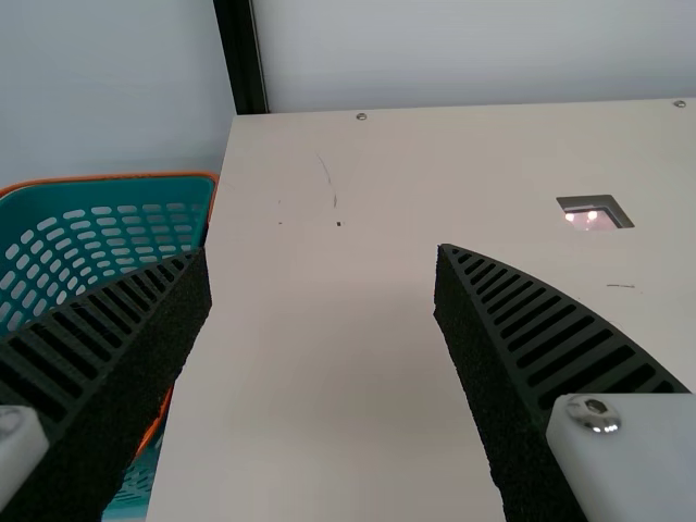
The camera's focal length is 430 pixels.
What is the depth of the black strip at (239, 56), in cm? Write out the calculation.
Physical size ≈ 4.1 cm
Edges: (225, 59), (258, 53)
Size in the image = √((258 − 225)² + (59 − 53)²) = 34 px
Depth = focal length × physical size / size in the image = 430 × 4.1 / 34 = 51.9 cm
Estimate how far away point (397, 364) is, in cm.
31.7
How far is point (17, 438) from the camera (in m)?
0.063
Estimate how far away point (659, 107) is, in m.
0.564
